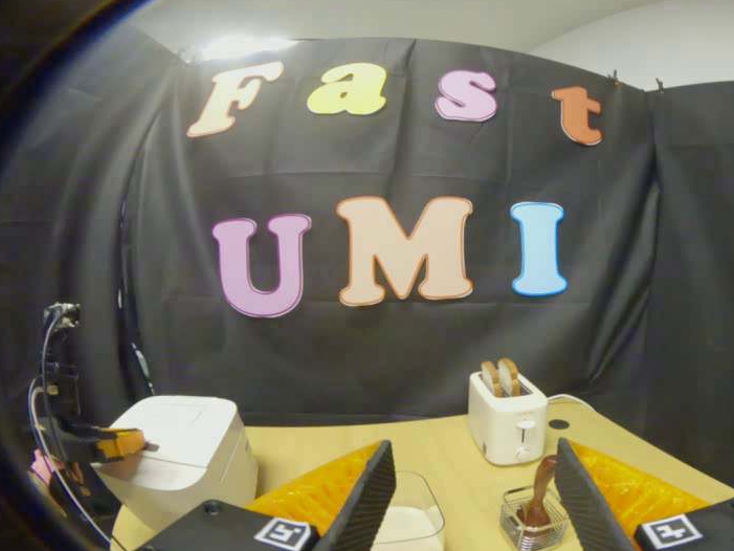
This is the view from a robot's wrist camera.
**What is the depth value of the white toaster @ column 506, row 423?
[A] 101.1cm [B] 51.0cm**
[B] 51.0cm

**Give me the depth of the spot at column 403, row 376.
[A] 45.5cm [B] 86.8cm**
[B] 86.8cm

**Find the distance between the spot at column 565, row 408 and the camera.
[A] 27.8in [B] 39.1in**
[A] 27.8in

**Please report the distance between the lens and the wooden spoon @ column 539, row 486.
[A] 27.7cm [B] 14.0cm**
[A] 27.7cm

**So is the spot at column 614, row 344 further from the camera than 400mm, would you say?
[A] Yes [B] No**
[A] Yes

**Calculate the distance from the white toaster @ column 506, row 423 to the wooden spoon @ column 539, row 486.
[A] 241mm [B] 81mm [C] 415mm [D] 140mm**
[A] 241mm

